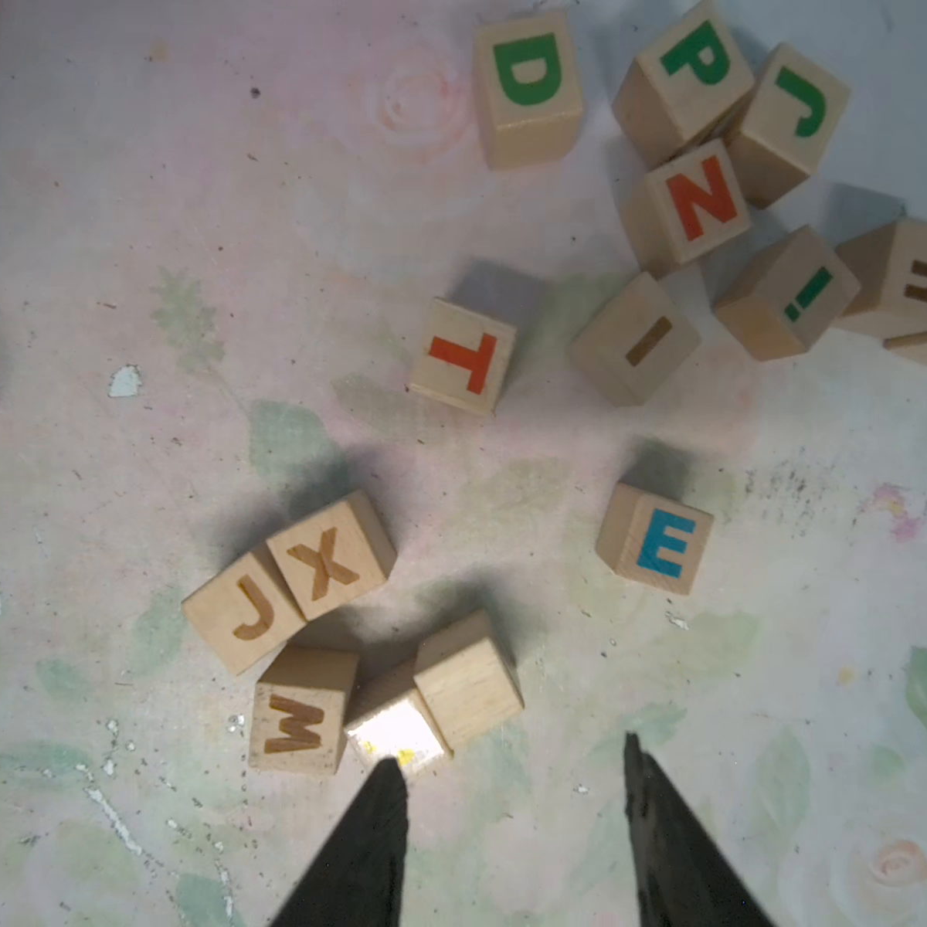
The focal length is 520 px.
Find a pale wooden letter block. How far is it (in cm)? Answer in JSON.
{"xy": [303, 690], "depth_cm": 17.7}
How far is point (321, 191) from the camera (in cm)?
18.8
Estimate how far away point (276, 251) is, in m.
0.19
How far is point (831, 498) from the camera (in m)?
0.22
